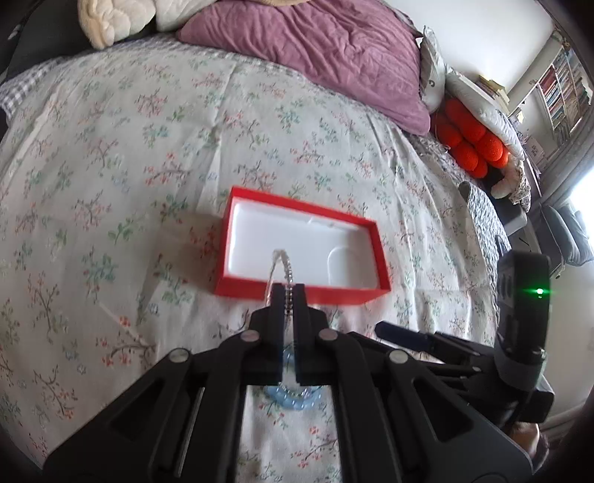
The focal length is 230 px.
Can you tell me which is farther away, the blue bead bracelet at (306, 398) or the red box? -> The red box
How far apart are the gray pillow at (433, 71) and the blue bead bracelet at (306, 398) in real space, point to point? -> 98.1 centimeters
